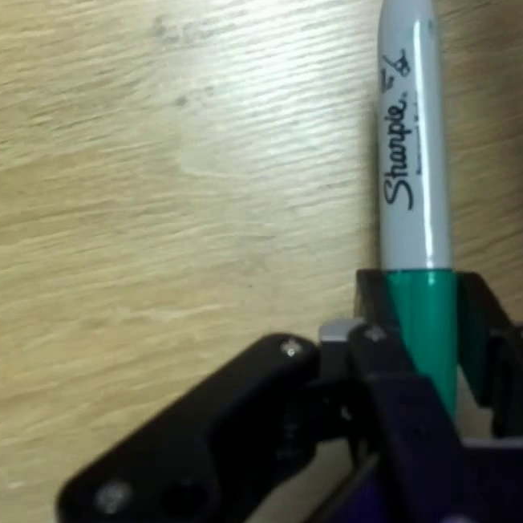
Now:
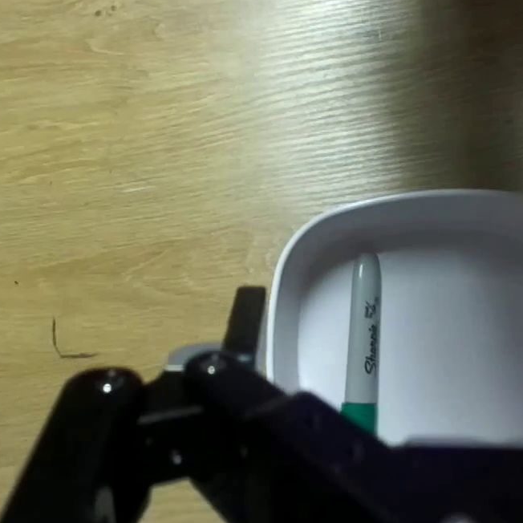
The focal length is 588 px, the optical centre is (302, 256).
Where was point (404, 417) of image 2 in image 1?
out of view
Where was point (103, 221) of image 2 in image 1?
hidden
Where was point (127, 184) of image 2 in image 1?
hidden
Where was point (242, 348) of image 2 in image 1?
on the gripper
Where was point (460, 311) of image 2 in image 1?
out of view
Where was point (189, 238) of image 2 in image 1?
hidden
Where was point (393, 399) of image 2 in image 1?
out of view
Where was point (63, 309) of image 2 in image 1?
out of view
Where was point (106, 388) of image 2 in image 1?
on the gripper
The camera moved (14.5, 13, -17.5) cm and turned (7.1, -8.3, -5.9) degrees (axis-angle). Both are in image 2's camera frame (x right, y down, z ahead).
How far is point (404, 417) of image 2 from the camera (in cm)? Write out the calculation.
Same point in image 1: out of view, so can't triangulate
Estimated depth ≈ 34.8 cm
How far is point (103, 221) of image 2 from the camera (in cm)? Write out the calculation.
Same point in image 1: hidden, so can't triangulate
Estimated depth ≈ 39.2 cm
